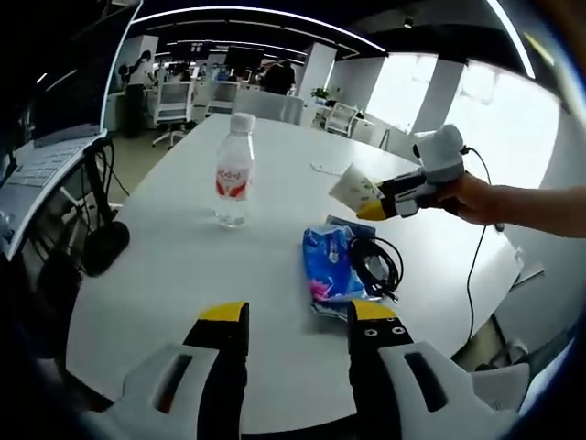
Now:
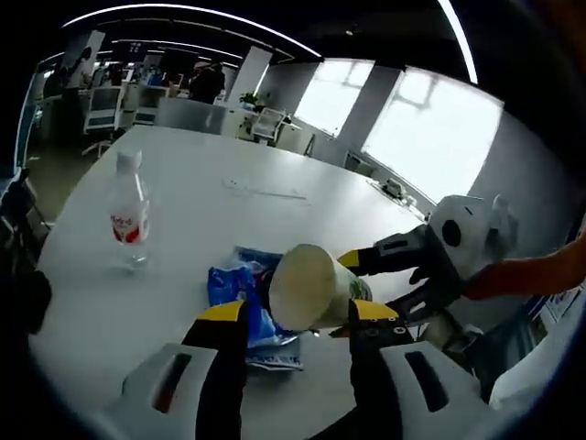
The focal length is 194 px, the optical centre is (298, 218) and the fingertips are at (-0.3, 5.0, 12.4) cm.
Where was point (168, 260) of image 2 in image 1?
[263, 222]
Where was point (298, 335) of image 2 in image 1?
[378, 299]
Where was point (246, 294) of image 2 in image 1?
[338, 256]
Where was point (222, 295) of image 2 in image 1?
[315, 255]
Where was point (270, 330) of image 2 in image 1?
[359, 286]
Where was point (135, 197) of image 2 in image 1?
[247, 155]
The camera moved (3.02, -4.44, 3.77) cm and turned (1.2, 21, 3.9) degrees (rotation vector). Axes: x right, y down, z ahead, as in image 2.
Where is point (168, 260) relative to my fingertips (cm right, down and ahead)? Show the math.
Match in image 1: (263, 222)
Lens distortion: too large to triangulate
Estimated depth ≈ 24.8 cm
Right of the camera ≈ -20.5 cm
Down from the camera ≈ 6.6 cm
Offset = (right, down, depth) - fingertips = (-20.5, 6.6, 24.8) - (-0.3, 5.0, 12.4) = (-20.2, 1.6, 12.4) cm
Would closing now pinch that exact spot? no
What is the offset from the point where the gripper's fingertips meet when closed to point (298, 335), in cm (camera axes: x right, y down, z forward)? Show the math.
Match in image 1: (378, 299)
Lens distortion: too large to triangulate
Estimated depth ≈ 23.6 cm
Right of the camera ≈ -0.1 cm
Down from the camera ≈ 16.3 cm
Offset = (right, down, depth) - fingertips = (-0.1, 16.3, 23.6) - (-0.3, 5.0, 12.4) = (0.2, 11.3, 11.2) cm
Would closing now pinch that exact spot? no
